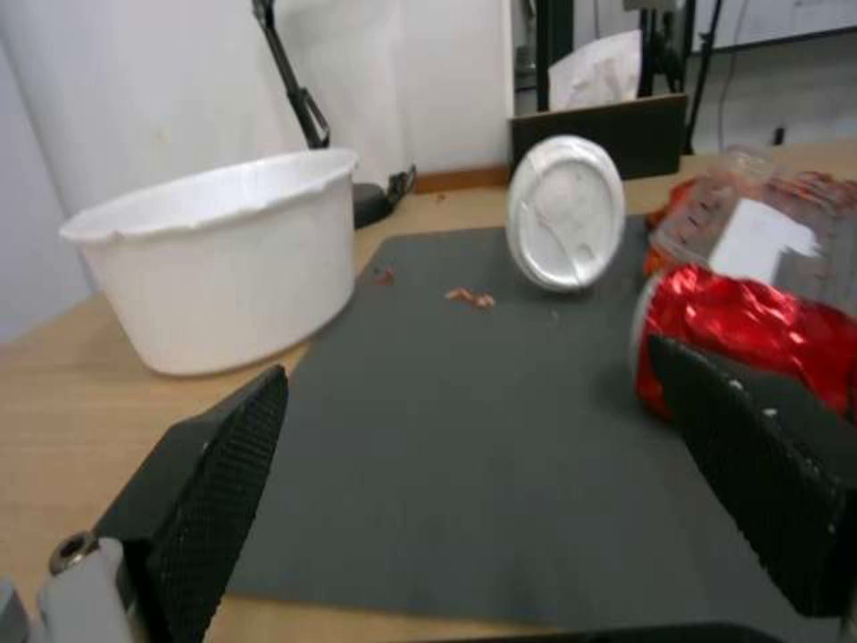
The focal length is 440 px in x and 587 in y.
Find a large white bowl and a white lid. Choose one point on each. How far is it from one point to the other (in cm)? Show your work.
Large white bowl: pixel (218, 266), depth ≈ 29.0 cm
White lid: pixel (567, 197), depth ≈ 31.5 cm
Offset across the image ≈ 24.4 cm
Depth offset = 31.5 − 29.0 = 2.5 cm
Total distance = √(offset across the image² + depth offset²) = √(24.4² + 2.5²) = 24.5 cm
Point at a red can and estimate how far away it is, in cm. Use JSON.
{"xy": [745, 320], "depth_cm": 18.8}
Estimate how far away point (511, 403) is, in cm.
25.3
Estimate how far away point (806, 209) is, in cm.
33.8
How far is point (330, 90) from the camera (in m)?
0.742
